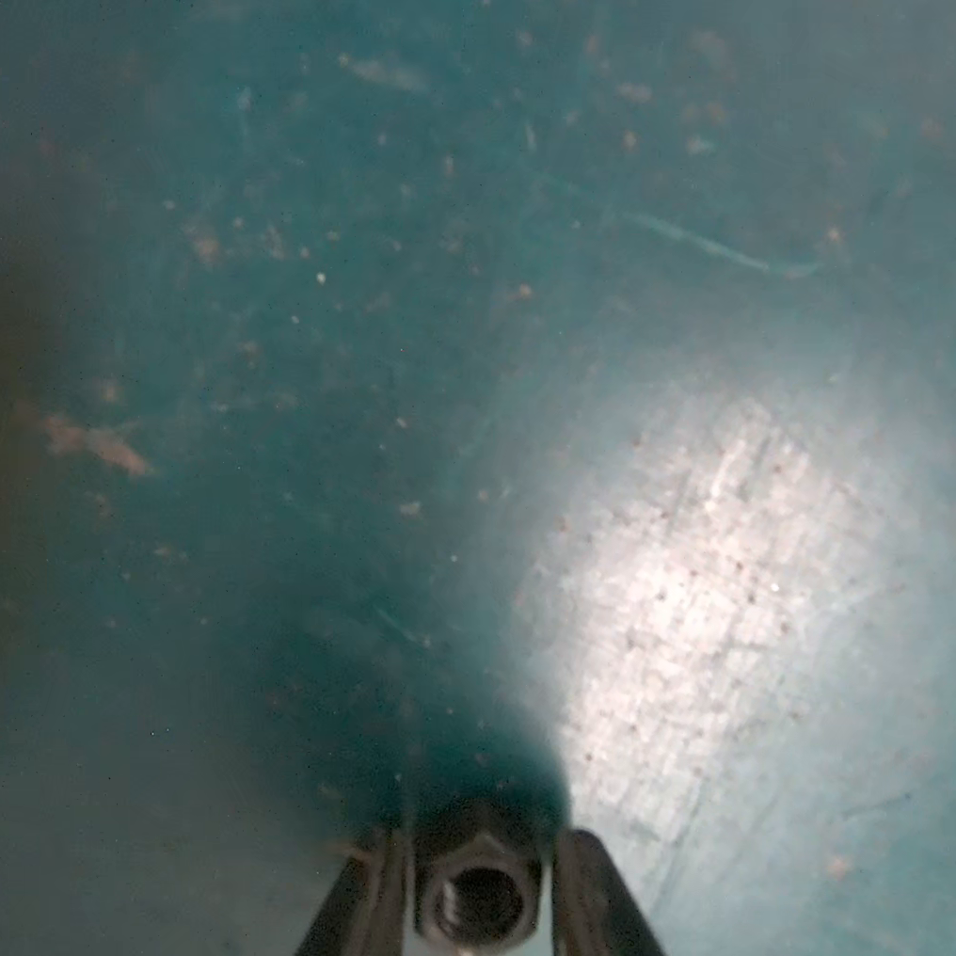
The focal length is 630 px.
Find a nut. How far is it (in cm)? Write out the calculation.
Position in the image: (475, 846)
Opposite edges: (415, 880), (541, 880)
Size in the image = 541 − 415 = 126 px
Actual size ≈ 1.8 cm
Distance from the camera = focal length × actual size / size in the image = 630 × 1.8 / 126 = 9.0 cm
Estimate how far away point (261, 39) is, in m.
0.07
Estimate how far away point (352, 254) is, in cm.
7.7
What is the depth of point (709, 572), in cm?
9.0
